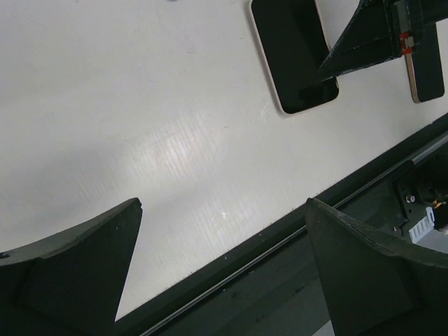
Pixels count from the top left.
| the phone at pixel (295, 45) left/right from fingers (centimetres; use signs: + is right) | 9.0 |
| tool tip to the phone at pixel (295, 45) along axis (centimetres) | 26.5 |
